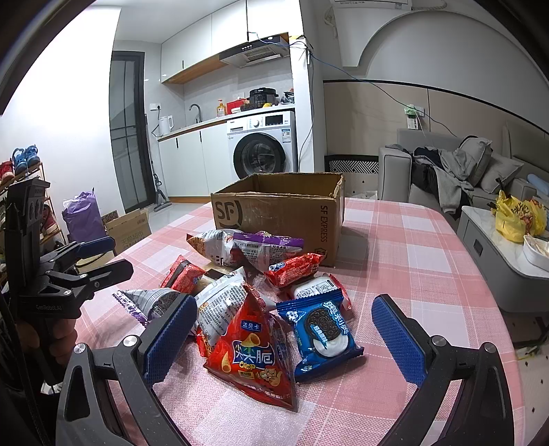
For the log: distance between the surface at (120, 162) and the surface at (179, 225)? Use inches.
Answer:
Roughly 111.8 in.
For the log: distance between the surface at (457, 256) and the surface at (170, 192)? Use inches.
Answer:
Roughly 144.8 in.
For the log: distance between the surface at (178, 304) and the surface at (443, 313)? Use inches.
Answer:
Roughly 12.8 in.
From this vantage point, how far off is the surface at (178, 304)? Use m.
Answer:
Roughly 0.089 m.
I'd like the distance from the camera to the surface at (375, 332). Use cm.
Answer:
Roughly 21.4 cm.
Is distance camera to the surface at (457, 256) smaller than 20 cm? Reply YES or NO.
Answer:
NO.
